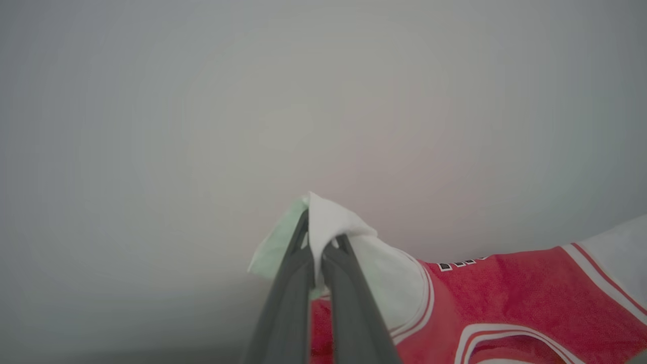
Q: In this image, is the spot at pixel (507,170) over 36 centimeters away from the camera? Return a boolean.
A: false
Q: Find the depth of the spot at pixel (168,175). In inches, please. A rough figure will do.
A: 9 inches
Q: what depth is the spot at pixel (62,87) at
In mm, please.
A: 186 millimeters
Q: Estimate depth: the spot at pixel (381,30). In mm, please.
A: 189 millimeters
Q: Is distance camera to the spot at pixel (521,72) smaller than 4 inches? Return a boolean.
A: false
